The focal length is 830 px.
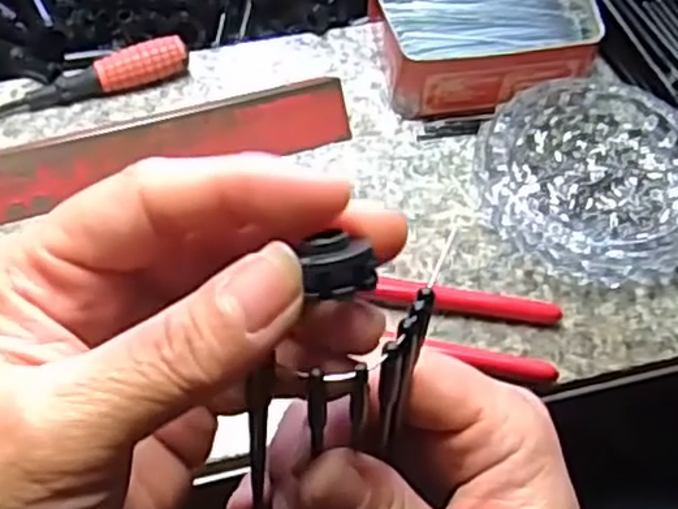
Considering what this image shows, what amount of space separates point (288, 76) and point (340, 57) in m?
0.036

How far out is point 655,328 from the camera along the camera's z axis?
430mm

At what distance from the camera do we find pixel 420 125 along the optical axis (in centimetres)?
49.1

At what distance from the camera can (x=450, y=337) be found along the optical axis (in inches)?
16.60

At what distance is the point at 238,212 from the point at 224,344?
26 mm

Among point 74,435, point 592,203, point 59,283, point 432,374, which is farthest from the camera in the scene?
point 592,203

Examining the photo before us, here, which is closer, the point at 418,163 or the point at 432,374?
the point at 432,374

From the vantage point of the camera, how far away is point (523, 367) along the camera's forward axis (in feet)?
1.348

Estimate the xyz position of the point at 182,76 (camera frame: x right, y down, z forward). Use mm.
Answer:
(-97, -110, 508)

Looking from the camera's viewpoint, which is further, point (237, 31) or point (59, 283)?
point (237, 31)

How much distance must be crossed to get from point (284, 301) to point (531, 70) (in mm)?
363

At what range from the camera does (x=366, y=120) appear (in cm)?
49.3

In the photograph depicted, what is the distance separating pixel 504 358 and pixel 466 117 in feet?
0.494

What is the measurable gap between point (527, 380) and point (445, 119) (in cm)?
16.6

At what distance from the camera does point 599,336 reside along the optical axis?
0.427 metres

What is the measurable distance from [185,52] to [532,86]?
206mm

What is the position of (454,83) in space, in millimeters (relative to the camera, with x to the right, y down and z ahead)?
(67, -99, 479)

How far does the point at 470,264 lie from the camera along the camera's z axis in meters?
0.445

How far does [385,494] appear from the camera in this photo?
19.0 centimetres

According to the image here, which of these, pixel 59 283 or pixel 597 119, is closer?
pixel 59 283

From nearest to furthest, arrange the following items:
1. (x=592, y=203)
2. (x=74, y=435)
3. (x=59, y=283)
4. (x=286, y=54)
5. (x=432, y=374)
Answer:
1. (x=74, y=435)
2. (x=59, y=283)
3. (x=432, y=374)
4. (x=592, y=203)
5. (x=286, y=54)

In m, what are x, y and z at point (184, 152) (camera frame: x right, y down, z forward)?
(-0.086, -0.057, 0.459)

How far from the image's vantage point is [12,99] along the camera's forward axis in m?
0.492
